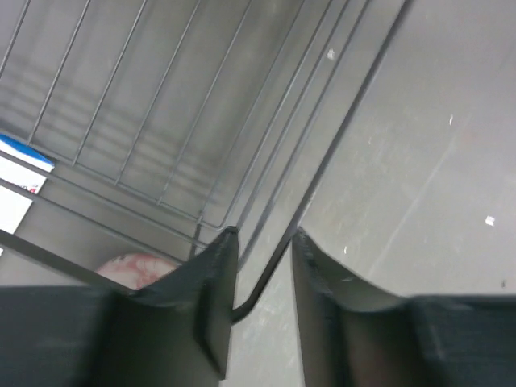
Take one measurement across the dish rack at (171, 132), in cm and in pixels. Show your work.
True span: about 21.5 cm
Edges: (6, 134), (310, 134)
Apparent span = 310 - 6 = 304 px
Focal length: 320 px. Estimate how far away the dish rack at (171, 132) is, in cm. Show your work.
Depth = focal length * true span / apparent span = 320 * 21.5 / 304 = 22.6 cm
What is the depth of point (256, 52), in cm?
22.5
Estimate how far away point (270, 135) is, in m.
0.233
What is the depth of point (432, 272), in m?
0.258
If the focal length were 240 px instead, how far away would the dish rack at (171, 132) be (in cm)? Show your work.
Depth = focal length * true span / apparent span = 240 * 21.5 / 304 = 17.0 cm
